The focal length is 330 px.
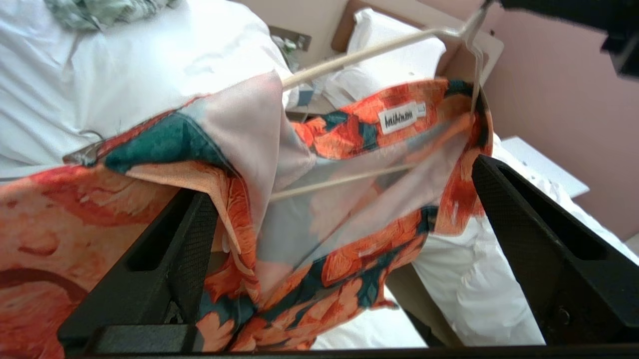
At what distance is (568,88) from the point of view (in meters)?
2.142

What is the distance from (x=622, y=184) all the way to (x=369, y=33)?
1.843m

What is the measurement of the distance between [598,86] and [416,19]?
122.6cm

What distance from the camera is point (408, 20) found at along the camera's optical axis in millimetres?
2125

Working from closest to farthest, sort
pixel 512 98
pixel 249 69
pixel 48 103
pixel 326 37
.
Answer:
pixel 48 103 < pixel 249 69 < pixel 326 37 < pixel 512 98

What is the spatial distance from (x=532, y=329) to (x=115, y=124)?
125.8 centimetres

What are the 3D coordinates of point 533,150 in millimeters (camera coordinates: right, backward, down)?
(1502, -2233, -236)

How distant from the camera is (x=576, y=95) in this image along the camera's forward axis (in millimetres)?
2109

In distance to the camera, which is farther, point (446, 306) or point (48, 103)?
point (446, 306)

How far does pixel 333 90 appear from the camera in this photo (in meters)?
1.819

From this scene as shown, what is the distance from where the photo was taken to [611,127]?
2005 mm

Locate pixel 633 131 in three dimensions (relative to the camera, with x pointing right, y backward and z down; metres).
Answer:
(1.913, -1.940, -0.320)

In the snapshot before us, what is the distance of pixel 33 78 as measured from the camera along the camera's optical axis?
2.194 ft

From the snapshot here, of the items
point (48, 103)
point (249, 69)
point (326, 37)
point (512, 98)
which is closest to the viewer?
point (48, 103)

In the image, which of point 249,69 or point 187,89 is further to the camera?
point 249,69

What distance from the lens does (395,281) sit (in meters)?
1.548

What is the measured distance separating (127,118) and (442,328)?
139.2cm

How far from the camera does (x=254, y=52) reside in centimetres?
104.4

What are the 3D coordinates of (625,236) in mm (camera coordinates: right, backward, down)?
(1954, -2029, 331)

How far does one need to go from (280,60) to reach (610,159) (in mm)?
2176

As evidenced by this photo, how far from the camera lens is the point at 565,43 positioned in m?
2.135

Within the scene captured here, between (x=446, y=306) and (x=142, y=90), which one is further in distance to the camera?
(x=446, y=306)

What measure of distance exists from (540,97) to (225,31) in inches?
89.91
